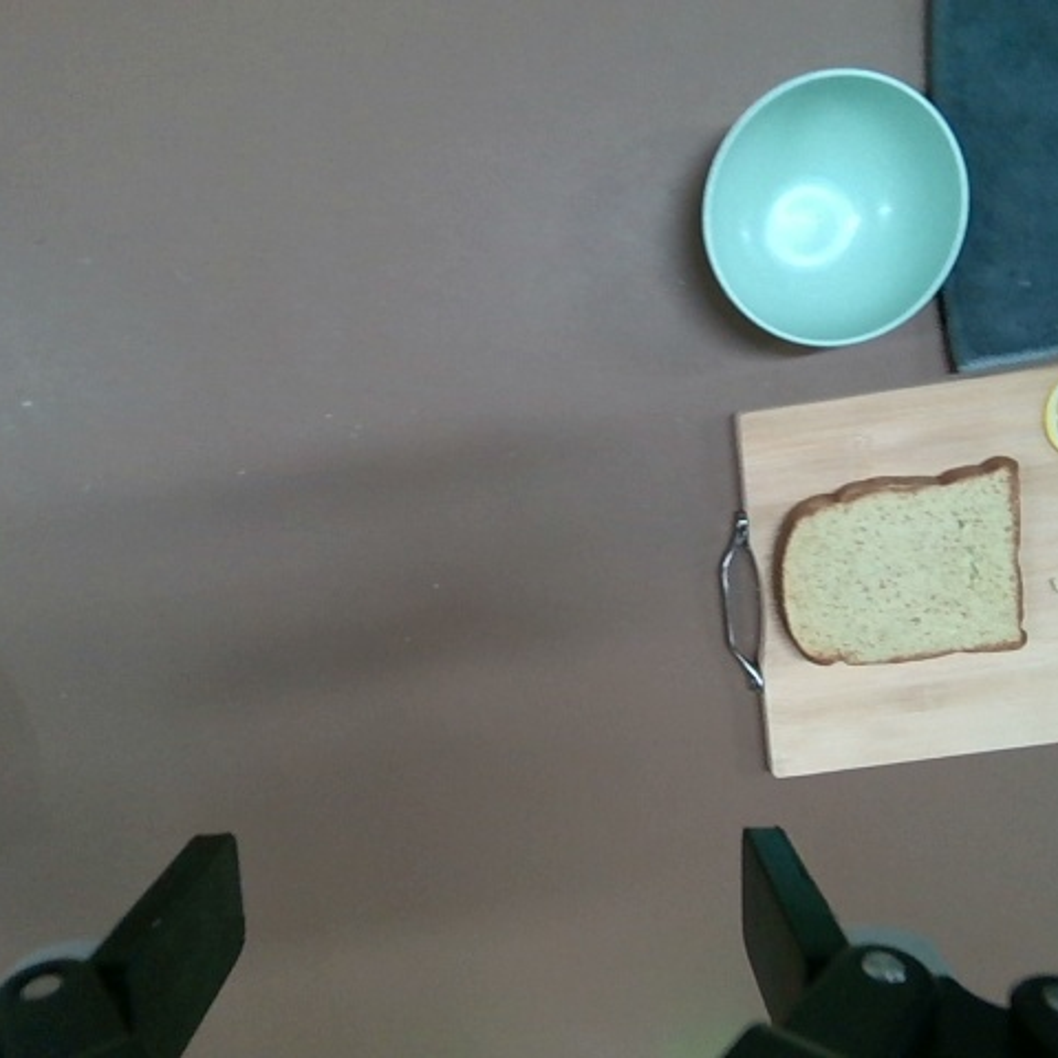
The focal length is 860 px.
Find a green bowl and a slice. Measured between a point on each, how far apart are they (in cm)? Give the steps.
Green bowl: at (836, 203), depth ≈ 46.6 cm
Slice: at (900, 567), depth ≈ 50.1 cm
Gap across the image ≈ 20.7 cm
Depth gap = 50.1 - 46.6 = 3.5 cm
Total distance = sqrt(gap across the image^2 + depth gap^2) = sqrt(20.7^2 + 3.5^2) = 21.0 cm
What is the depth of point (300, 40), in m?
0.462
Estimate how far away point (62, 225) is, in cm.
48.6
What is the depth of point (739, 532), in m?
0.513
